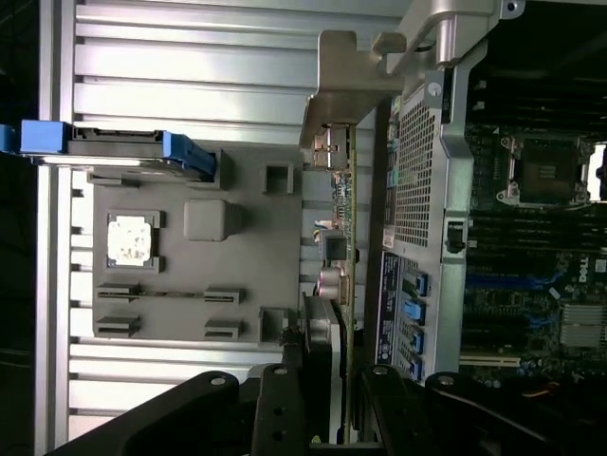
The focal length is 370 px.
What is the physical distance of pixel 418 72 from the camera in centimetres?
33.2

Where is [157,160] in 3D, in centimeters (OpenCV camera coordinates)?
(-9.5, -4.7, 24.3)

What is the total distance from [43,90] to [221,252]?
254mm

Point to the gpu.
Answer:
[341,219]

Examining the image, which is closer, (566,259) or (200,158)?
(200,158)

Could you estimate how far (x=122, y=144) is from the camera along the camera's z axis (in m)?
0.241

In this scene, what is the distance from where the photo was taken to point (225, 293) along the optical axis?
1.224 feet

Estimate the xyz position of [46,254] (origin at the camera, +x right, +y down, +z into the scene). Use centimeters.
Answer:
(-27.5, 2.3, 39.7)

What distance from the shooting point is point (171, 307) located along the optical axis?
15.55 inches

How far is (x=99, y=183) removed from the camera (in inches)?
14.01

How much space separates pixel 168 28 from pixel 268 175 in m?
0.194

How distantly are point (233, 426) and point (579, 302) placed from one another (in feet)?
1.403

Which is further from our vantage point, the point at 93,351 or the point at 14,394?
the point at 14,394

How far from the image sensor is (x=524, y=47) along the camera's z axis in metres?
0.310

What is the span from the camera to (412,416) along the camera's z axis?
0.083 metres

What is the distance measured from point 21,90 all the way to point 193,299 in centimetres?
131.1

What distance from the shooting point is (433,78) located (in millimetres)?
243

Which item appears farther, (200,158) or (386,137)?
(386,137)
